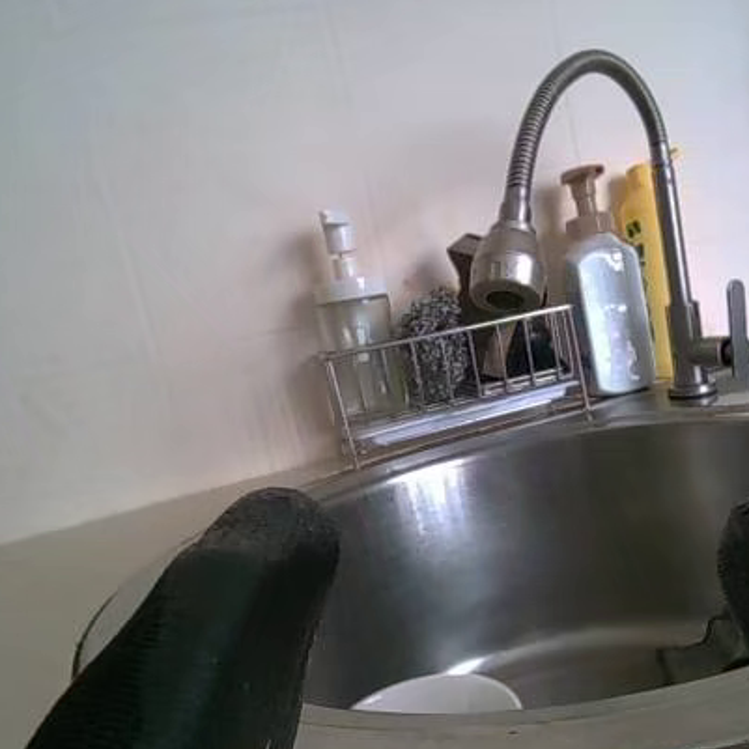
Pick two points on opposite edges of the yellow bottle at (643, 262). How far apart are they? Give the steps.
Actual span ≈ 17.8 cm
Edge pixels: (630, 168), (659, 377)
Span in pixels = sqrt((659 - 630)^2 + (377 - 168)^2) = 211 px
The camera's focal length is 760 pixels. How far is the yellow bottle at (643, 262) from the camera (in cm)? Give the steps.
Depth = focal length * actual span / span in pixels = 760 * 17.8 / 211 = 64.1 cm
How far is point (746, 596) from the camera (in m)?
0.095
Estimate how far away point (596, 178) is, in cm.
59.6
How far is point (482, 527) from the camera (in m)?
0.538
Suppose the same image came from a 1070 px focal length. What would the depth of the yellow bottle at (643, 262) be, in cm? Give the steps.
Depth = focal length * actual span / span in pixels = 1070 * 17.8 / 211 = 90.3 cm
